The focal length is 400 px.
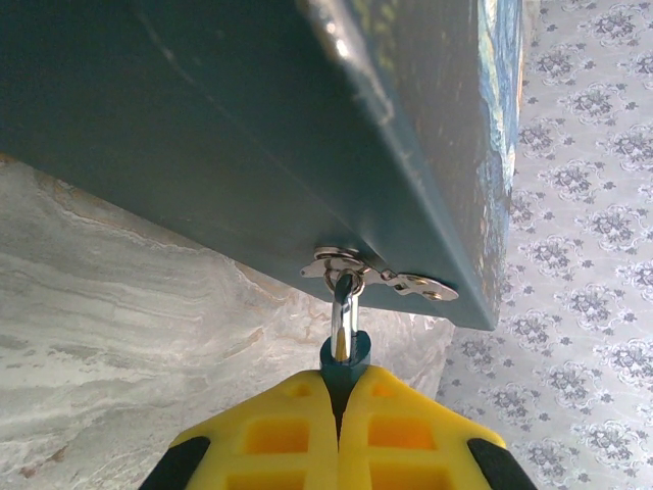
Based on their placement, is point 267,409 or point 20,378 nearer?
point 267,409

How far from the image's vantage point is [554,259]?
59.4 cm

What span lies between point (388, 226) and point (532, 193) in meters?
0.63

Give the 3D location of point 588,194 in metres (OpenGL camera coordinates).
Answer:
(0.376, 0.075, -0.580)

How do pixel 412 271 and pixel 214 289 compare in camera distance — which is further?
pixel 214 289

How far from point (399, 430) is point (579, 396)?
0.63m

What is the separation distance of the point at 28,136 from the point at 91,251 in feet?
0.16

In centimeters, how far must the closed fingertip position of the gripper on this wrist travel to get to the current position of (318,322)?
14.2

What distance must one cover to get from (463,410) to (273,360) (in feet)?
1.75

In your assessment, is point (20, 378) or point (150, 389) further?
point (150, 389)

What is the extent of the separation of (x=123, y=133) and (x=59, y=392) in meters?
0.09

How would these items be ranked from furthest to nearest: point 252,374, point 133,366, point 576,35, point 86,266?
1. point 576,35
2. point 252,374
3. point 133,366
4. point 86,266

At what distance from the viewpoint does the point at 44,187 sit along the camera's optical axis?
0.323ft

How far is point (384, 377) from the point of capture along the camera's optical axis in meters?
0.09

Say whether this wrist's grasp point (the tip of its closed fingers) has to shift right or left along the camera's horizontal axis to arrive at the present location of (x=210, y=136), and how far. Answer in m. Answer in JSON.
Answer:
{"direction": "left", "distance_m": 0.018}

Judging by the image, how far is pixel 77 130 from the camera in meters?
0.06

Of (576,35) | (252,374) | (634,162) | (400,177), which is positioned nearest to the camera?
(400,177)

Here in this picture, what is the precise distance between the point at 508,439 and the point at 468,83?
663 millimetres

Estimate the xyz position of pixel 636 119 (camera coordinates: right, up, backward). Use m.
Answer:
(0.431, 0.178, -0.560)

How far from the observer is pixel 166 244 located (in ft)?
0.44

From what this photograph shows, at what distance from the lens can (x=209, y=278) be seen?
153 mm

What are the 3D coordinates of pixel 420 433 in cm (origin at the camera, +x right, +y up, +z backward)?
(1.5, -3.2, -6.8)

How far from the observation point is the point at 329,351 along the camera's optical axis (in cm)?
9.1

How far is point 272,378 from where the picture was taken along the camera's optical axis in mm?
207

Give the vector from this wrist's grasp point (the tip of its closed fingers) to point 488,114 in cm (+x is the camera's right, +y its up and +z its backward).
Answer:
(3.6, 6.6, -0.1)

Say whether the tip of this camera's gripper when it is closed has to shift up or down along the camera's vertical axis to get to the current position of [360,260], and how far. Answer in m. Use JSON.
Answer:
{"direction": "up", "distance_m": 0.032}

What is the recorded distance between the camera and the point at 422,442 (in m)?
0.07
